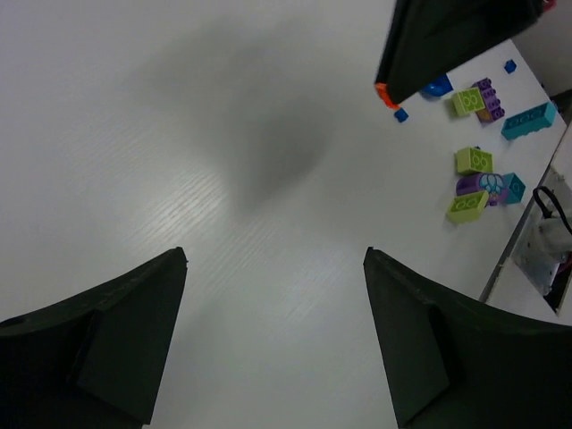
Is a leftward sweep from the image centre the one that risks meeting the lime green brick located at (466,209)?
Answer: no
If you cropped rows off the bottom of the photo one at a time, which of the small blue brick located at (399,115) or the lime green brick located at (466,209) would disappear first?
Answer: the lime green brick
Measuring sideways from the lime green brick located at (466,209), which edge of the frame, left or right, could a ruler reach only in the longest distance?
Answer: left
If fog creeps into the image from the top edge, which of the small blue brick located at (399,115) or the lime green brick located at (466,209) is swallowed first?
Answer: the small blue brick
